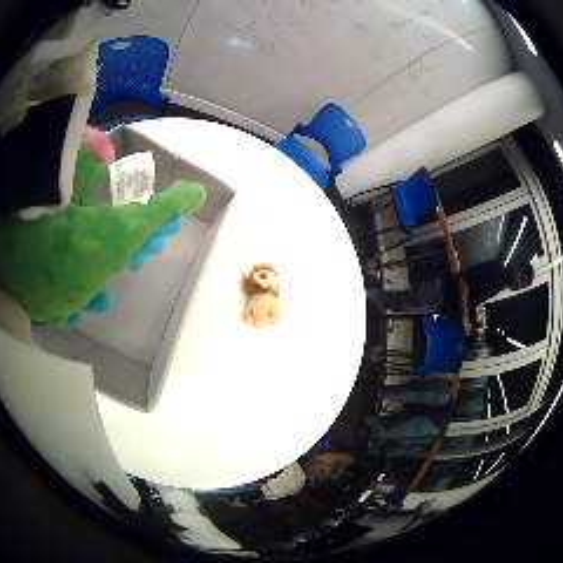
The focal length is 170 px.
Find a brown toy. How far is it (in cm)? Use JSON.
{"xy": [259, 282], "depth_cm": 35.6}
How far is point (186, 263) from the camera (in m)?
0.326
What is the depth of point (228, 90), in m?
1.265
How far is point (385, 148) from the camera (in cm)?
157.5
